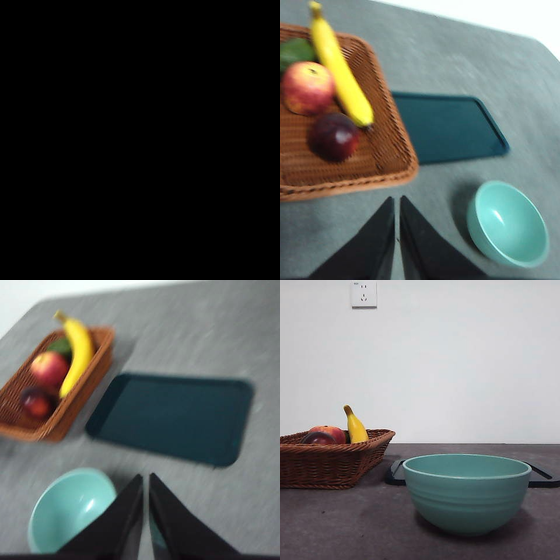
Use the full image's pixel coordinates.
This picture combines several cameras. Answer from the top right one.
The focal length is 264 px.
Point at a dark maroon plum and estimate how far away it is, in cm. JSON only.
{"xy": [334, 137], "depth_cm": 32.4}
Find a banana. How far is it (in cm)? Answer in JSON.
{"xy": [339, 72], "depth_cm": 40.4}
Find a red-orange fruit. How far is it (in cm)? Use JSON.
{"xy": [307, 87], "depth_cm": 34.4}
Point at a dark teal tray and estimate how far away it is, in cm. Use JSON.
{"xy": [448, 127], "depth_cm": 52.0}
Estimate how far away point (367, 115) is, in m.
0.389
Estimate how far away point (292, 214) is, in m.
0.315
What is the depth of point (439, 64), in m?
0.656
